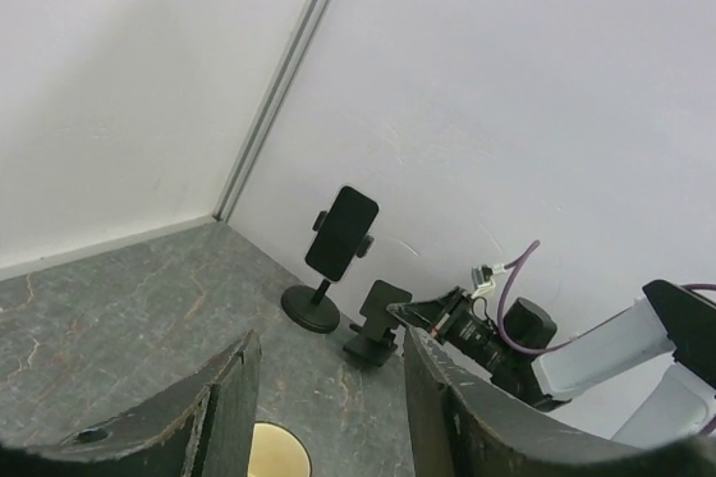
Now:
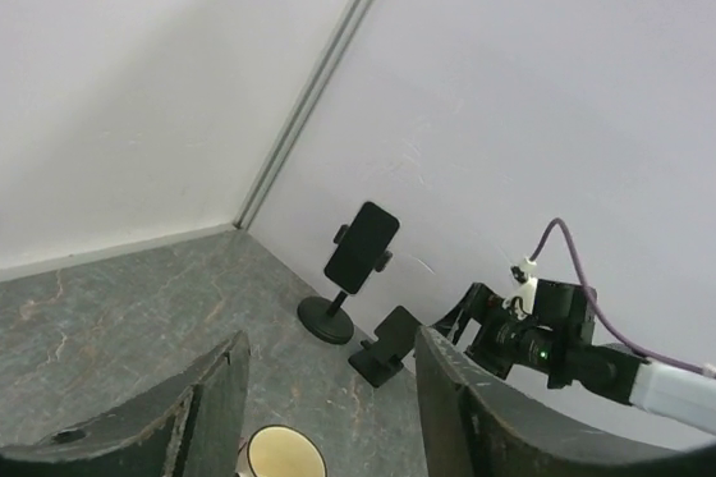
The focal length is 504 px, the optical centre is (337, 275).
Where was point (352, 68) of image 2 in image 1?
[323, 49]
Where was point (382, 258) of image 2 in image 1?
[364, 244]
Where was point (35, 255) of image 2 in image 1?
[2, 260]
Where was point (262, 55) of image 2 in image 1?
[228, 40]
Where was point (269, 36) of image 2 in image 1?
[233, 19]
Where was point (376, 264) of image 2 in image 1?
[357, 250]
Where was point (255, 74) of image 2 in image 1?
[222, 60]
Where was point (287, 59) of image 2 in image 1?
[254, 43]
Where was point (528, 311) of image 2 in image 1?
moved
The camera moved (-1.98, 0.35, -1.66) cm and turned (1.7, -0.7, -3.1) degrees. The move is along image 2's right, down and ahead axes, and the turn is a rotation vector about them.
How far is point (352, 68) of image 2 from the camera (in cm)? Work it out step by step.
Match in image 1: (323, 49)
Lens distortion: small
With the camera's turn undone = (323, 49) rotated by (-1.7, 0.7, 3.1) degrees = (341, 66)
Parallax in x = 341 - 352 = -11 px
Pixels from centre = 341 - 337 = 4 px
Depth = (focal length * move right - pixels from centre * move ahead) / parallax = (504 * (-1.98) - 4 * (-1.66)) / (-11) = (-997.92 - (-6.64)) / (-11) = -991.28 / (-11) = 90.1 cm
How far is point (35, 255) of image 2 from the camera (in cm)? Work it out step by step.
Match in image 1: (2, 260)
Lens distortion: small
With the camera's turn undone = (2, 260) rotated by (-1.7, 0.7, 3.1) degrees = (12, 257)
Parallax in x = 12 - 35 = -23 px
Pixels from centre = 12 - 337 = -325 px
Depth = (focal length * move right - pixels from centre * move ahead) / parallax = (504 * (-1.98) - (-325) * (-1.66)) / (-23) = (-997.92 - 539.5) / (-23) = -1537.42 / (-23) = 66.8 cm
